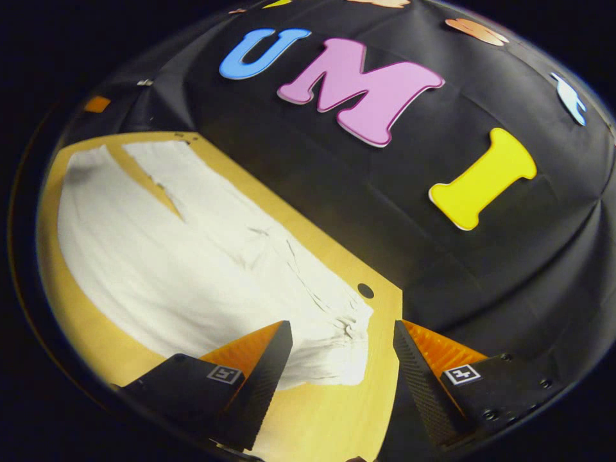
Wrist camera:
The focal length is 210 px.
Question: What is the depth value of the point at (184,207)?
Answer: 0.421 meters

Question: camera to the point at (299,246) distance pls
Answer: 0.543 meters

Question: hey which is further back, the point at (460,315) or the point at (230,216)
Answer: the point at (460,315)

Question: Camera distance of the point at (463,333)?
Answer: 0.508 meters

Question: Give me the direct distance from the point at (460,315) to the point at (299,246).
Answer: 0.696 meters

